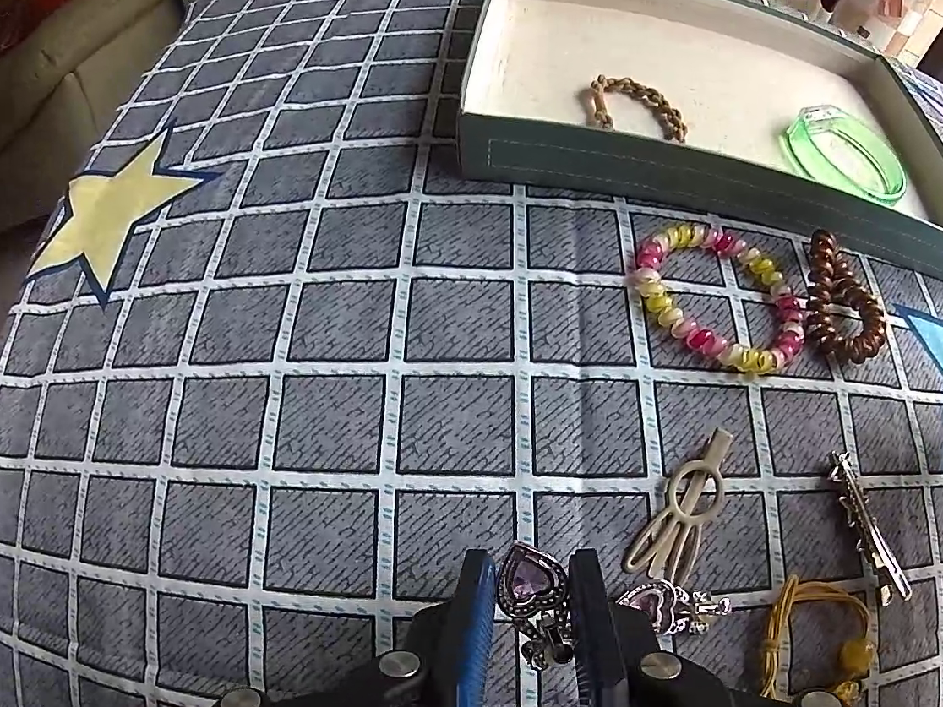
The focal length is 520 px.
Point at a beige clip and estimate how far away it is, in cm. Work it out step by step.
Location: (670, 541)
Opposite edges: (651, 577), (722, 427)
Apparent size = √((722 - 651)² + (577 - 427)²) = 166 px
True size ≈ 5.4 cm
Distance from the camera = focal length · true size / apparent size = 520 · 5.4 / 166 = 16.9 cm
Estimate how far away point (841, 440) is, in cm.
17.9
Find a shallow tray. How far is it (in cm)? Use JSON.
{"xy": [740, 69], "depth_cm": 25.6}
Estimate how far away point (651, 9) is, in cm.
26.7
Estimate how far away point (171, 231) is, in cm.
18.4
